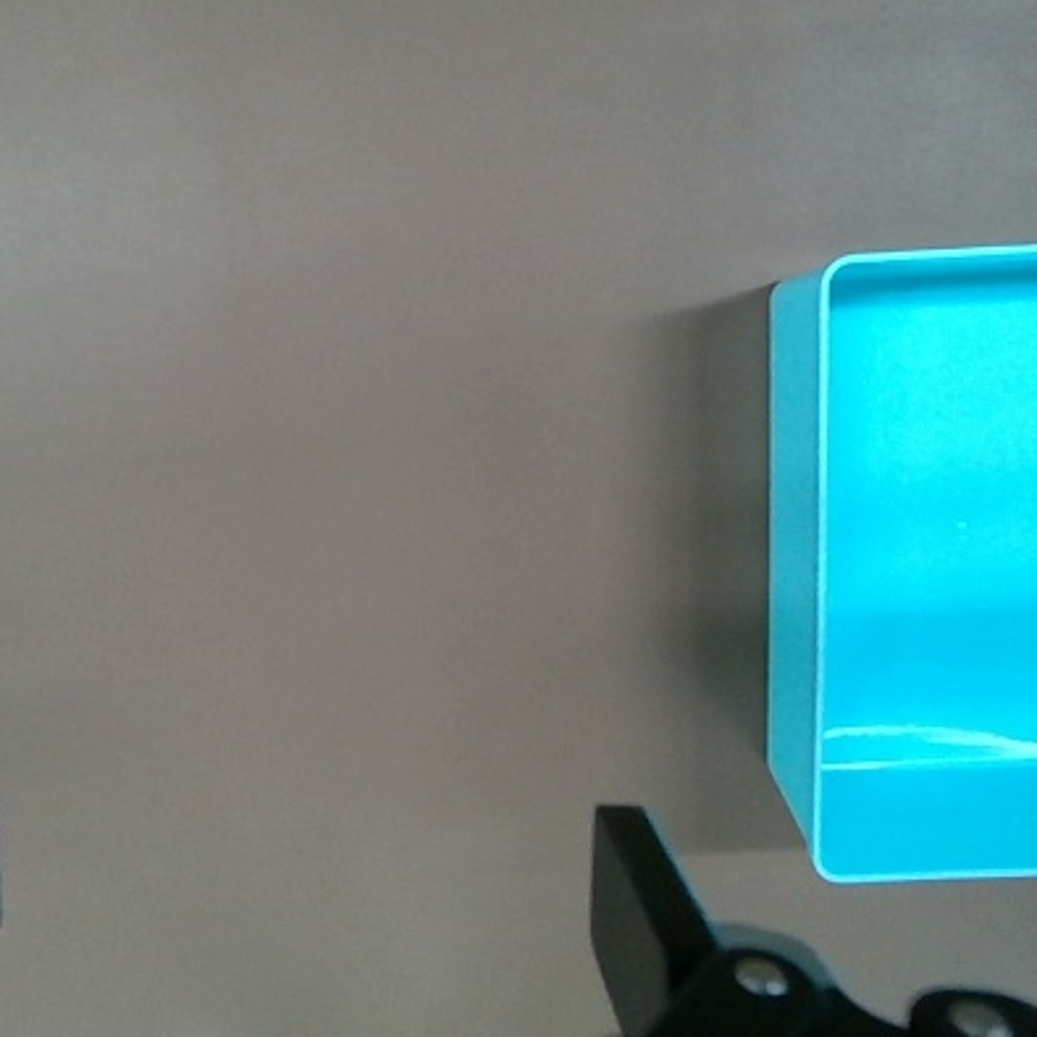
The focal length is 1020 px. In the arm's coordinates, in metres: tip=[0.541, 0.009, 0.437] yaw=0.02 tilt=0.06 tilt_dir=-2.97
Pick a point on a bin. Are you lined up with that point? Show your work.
Bin: at (796, 555)
Going straight down, the gripper lands at: (392, 460)
Gap right in the picture ≈ 0.214 m
Gap up in the picture ≈ -0.042 m
Picture right, in the arm's axes = (cos(yaw), sin(yaw)) = (cos(0.02), sin(0.02)) = (1.000, 0.020)
Picture up, in the arm's axes = (-sin(yaw), cos(yaw)) = (-0.020, 1.000)
Move = gap right × picture right + gap up × picture up = 0.214 × (1.000, 0.020) + (-0.042) × (-0.020, 1.000) = (0.215, -0.038) m
New position = tip + move = (0.541, 0.009) + (0.215, -0.038) = (0.756, -0.029) m
Length of the move = √(0.215² + (-0.038)²) = 0.218 m
Lined up (within 0.02 m)? 0.218 ≥ 0.02, so no
